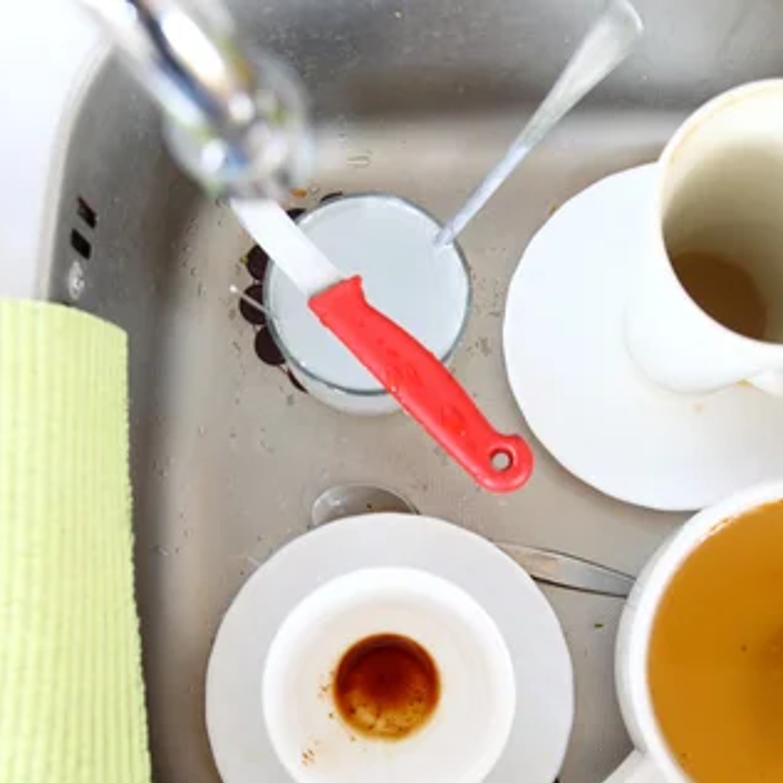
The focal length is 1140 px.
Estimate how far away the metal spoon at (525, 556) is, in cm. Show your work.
Edge pixels: (315, 499), (633, 579)
Actual size across the line of sight ≈ 15.9 cm
Apparent size = sqrt((633 - 315)^2 + (579 - 499)^2) = 328 px
Depth = focal length * actual size / apparent size = 1140 * 15.9 / 328 = 55.3 cm
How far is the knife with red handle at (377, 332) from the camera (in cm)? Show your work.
Edge pixels: (236, 198), (523, 485)
Actual size across the line of sight ≈ 15.7 cm
Apparent size = sqrt((523 - 236)^2 + (485 - 198)^2) = 406 px
Depth = focal length * actual size / apparent size = 1140 * 15.7 / 406 = 44.1 cm
